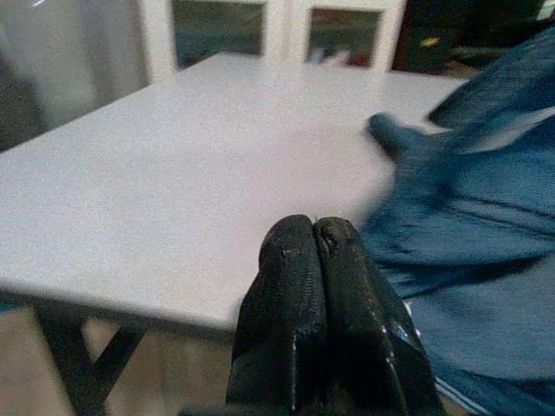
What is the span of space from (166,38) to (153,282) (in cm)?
82.0

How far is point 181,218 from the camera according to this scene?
22.9 centimetres

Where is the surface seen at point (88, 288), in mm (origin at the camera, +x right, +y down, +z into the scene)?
(-97, 40, 176)

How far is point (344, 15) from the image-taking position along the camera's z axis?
3.156ft

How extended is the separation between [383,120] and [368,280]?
0.349 m

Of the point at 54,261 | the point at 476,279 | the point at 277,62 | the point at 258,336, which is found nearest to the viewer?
the point at 258,336

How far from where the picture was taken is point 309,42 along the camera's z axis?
0.981 metres

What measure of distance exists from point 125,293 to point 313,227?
127 mm

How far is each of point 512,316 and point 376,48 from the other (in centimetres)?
104.7

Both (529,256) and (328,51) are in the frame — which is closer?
(529,256)

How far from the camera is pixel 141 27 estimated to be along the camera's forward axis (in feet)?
2.705

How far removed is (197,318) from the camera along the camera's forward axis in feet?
0.547

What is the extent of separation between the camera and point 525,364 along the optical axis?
0.386ft

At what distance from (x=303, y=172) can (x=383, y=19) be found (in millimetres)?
885

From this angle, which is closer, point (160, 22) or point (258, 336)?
point (258, 336)

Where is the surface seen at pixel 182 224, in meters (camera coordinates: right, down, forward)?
(-0.062, 0.010, 0.223)

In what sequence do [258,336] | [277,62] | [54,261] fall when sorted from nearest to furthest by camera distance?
[258,336], [54,261], [277,62]

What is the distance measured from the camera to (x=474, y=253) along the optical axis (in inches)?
5.25

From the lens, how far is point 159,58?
2.798 feet

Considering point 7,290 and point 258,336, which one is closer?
point 258,336

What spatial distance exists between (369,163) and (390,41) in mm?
860

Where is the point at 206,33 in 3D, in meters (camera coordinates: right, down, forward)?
(-0.186, -0.441, 0.878)

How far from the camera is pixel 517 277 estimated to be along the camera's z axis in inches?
5.47
